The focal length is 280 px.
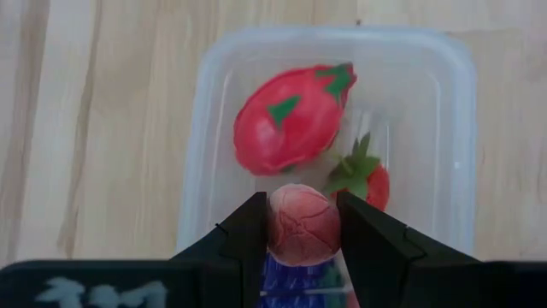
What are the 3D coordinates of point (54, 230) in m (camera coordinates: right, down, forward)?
(-0.160, 0.054, 0.199)

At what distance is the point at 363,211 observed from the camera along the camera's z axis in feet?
0.273

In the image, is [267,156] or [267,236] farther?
[267,156]

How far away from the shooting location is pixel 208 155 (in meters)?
0.156

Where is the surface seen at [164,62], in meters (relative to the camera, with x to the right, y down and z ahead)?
(-0.078, -0.065, 0.195)

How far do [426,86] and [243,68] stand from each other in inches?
4.33

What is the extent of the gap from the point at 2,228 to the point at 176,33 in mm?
196

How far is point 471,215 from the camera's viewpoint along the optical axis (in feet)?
0.510

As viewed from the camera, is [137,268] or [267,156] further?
[267,156]

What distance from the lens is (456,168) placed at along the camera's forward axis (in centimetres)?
15.9

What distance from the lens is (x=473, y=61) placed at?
0.530 feet

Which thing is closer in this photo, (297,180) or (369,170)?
(369,170)

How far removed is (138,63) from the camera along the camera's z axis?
0.198 metres

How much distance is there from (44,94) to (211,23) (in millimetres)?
141

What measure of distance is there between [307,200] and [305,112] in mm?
48

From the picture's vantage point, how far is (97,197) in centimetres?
19.5

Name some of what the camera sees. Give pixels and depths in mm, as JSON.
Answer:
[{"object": "tupperware", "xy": [213, 103], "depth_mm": 144}, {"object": "pink dragon fruit", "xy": [285, 120], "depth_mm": 129}, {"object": "small red strawberry", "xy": [368, 180], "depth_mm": 136}]

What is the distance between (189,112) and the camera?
18.9cm
